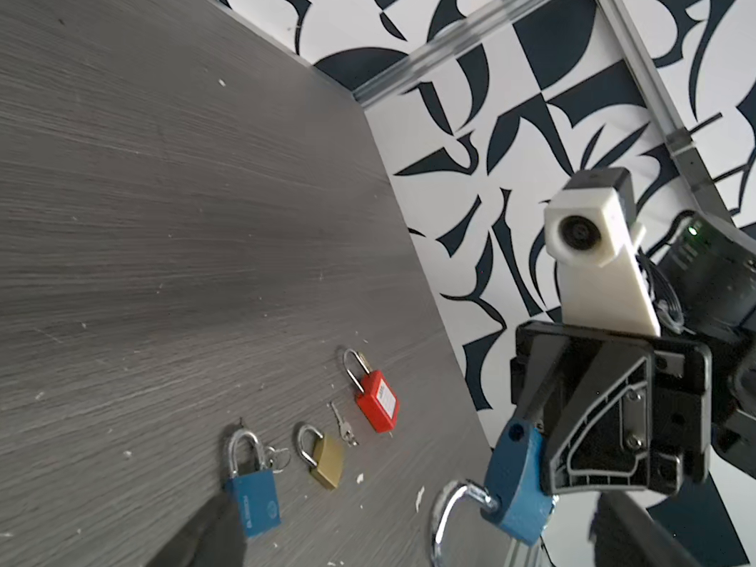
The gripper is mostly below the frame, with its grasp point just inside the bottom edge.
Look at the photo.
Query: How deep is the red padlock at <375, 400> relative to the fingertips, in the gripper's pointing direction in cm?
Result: Approximately 30.5cm
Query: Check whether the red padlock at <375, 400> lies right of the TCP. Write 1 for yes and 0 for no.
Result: 0
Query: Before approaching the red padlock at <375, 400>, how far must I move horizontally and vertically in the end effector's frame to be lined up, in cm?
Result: Left by 3.3cm, then down by 25.3cm
